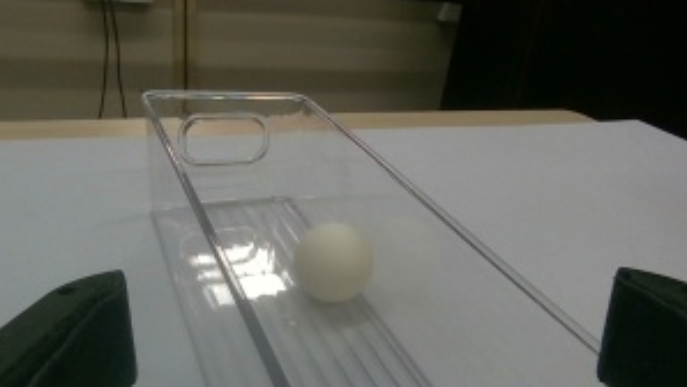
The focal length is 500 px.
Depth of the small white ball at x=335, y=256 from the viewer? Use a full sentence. The estimated depth of the small white ball at x=335, y=256 from the camera is 0.252 m.
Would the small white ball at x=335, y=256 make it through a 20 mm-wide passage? no
